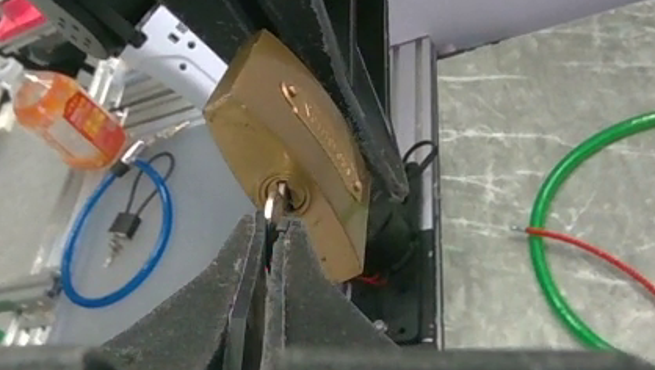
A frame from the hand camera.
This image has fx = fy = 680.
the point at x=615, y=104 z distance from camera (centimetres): 66.8
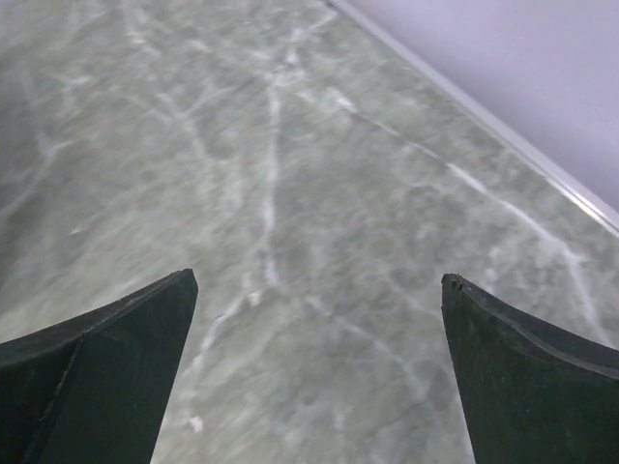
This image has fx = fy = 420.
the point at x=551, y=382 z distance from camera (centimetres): 7.2
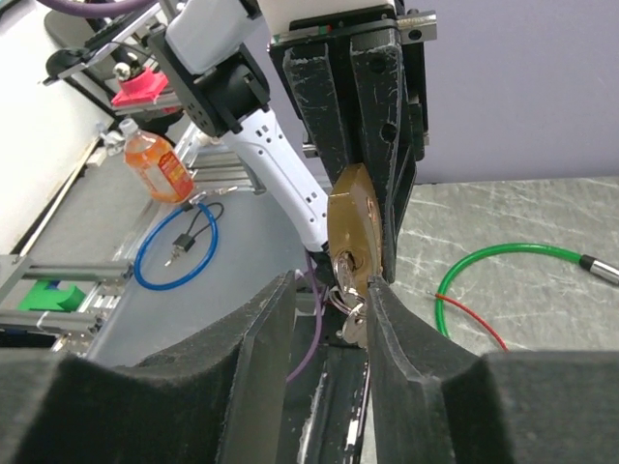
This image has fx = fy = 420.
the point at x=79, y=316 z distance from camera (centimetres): 80.9
